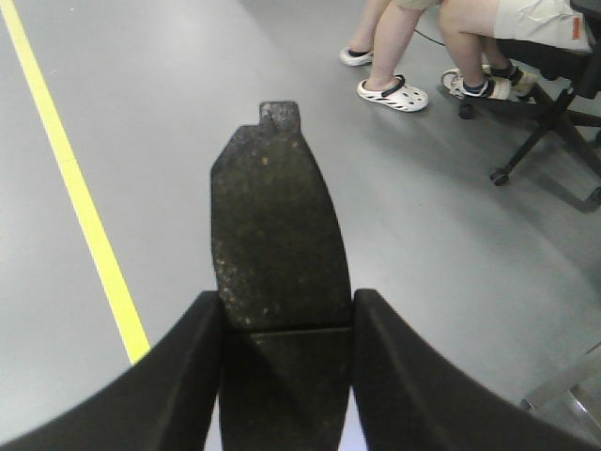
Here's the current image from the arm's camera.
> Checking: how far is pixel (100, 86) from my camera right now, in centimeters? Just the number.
173.7
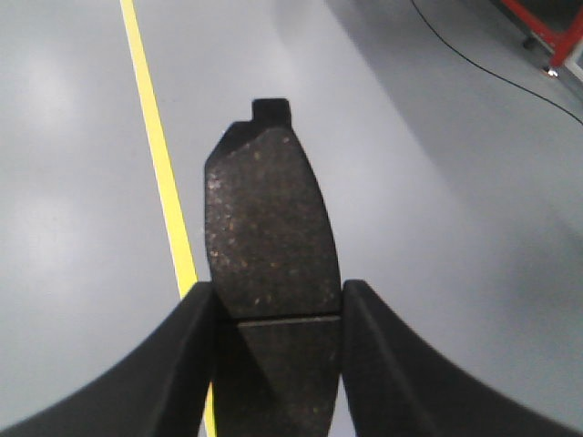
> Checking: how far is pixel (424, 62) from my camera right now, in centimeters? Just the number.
211.3
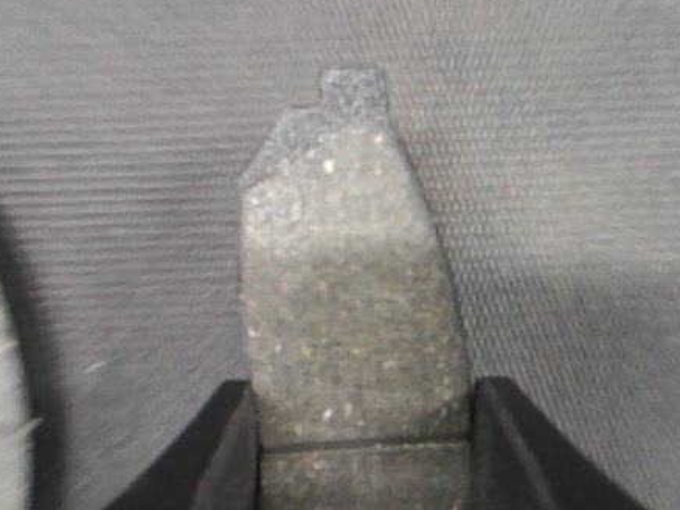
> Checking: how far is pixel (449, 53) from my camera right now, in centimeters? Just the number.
15.6
